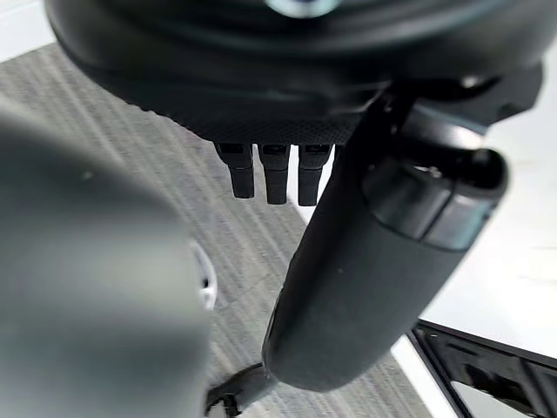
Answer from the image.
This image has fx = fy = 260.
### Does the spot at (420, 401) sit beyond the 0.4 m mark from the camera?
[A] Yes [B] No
[A] Yes

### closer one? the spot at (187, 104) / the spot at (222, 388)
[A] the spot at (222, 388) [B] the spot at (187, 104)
[B] the spot at (187, 104)

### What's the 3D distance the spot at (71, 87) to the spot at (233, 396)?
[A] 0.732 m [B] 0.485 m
[A] 0.732 m

